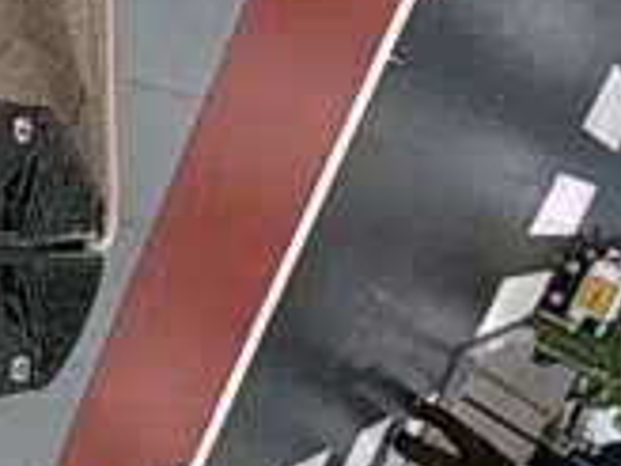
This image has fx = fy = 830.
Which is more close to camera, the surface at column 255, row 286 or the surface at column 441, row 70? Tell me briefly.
The surface at column 255, row 286, I think.
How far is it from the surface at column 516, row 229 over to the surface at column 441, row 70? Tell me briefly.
It's about 9 ft.
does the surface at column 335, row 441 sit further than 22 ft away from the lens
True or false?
false
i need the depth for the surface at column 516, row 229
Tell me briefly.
The camera is 20 ft from the surface at column 516, row 229.
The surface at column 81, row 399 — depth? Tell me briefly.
The surface at column 81, row 399 sits about 8 ft away.
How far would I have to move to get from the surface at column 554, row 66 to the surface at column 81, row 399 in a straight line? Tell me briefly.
It comes to 12 ft.
